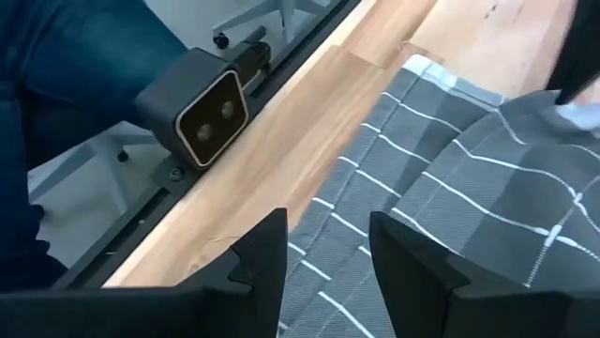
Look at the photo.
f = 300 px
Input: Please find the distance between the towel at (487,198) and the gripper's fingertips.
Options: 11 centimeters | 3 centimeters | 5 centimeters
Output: 11 centimeters
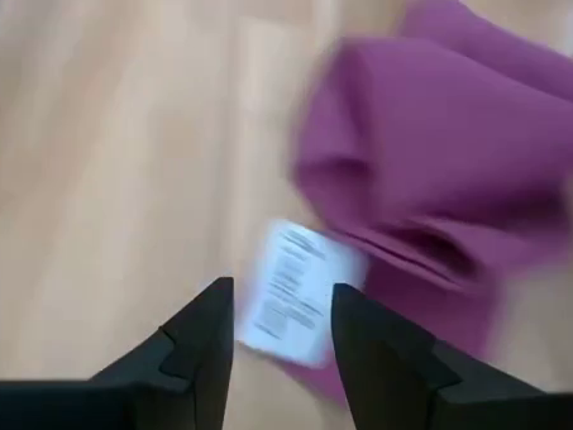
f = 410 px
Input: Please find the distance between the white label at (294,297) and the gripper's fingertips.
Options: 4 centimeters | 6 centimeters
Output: 6 centimeters
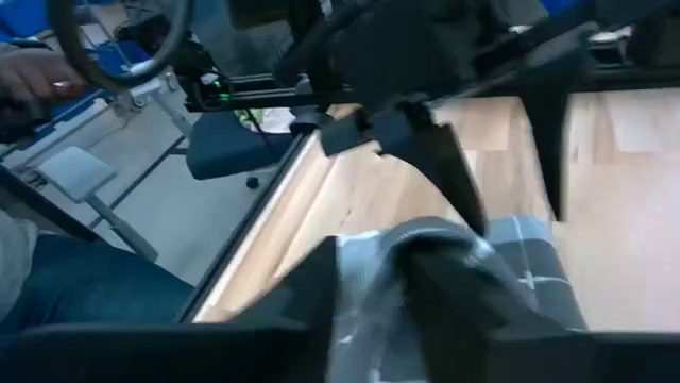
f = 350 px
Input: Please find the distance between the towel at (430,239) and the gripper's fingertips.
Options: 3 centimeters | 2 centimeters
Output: 2 centimeters
